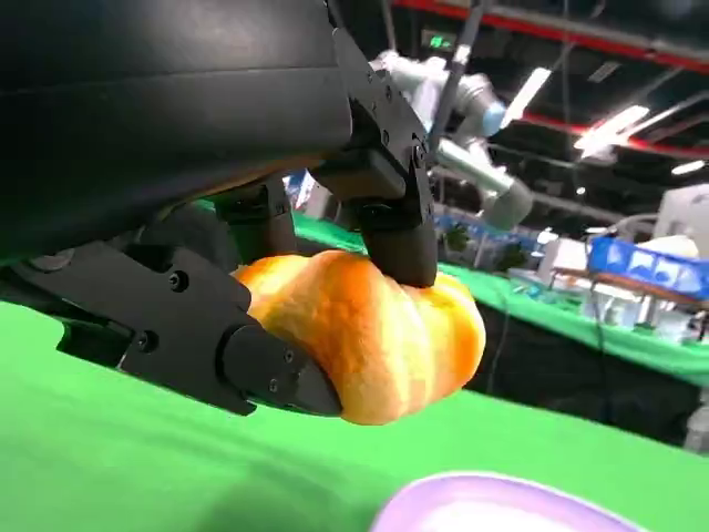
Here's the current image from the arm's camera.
Along the viewing direction, how far away is the plate seen at [487, 510], in m? Answer in JSON.
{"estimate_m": 0.23}
Tell me if the point at [515, 369] is beyond 1.7 metres from the camera. Answer in JSON.
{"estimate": false}
What's the camera depth reading for the point at [658, 87], in m? Answer in JSON.
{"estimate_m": 4.67}
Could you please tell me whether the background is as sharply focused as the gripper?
No, the background looks blurrier than the gripper.
Which has the lower depth value, the point at [664, 514] or the point at [692, 165]? Answer in JSON.
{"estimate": "point at [664, 514]"}
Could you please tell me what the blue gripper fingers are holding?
The fingers are black; they hold an orange-yellow, bread-like item.
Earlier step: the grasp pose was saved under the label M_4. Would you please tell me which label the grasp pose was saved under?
The grasp pose was saved under the label M_4.
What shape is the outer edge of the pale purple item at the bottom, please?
Rounded, curved edge
